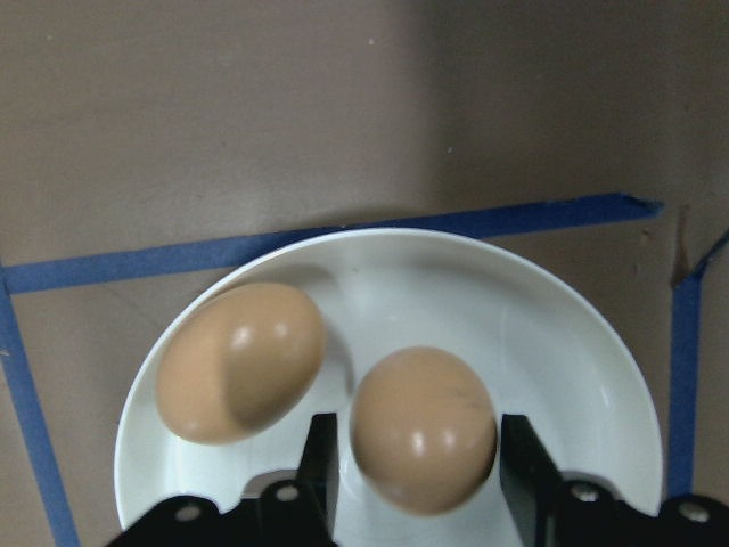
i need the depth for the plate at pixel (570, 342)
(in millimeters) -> roughly 182 millimeters
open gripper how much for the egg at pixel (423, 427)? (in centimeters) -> roughly 4.0 centimeters
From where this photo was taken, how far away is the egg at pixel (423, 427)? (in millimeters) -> roughly 134 millimeters
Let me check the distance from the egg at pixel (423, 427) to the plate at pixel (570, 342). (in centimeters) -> roughly 7.5 centimeters
